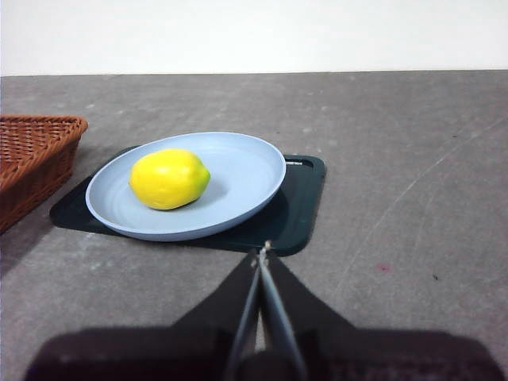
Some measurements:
the lemon, width
[1] 70 mm
[2] 136 mm
[3] 262 mm
[4] 507 mm
=> 1
Need the farther of the brown wicker basket and the black tray from the camera.
[1] the brown wicker basket
[2] the black tray
=> 1
So how far away from us is the light blue plate in this picture?
[1] 409 mm
[2] 192 mm
=> 1
What is the depth value of the lemon?
[1] 206 mm
[2] 329 mm
=> 2
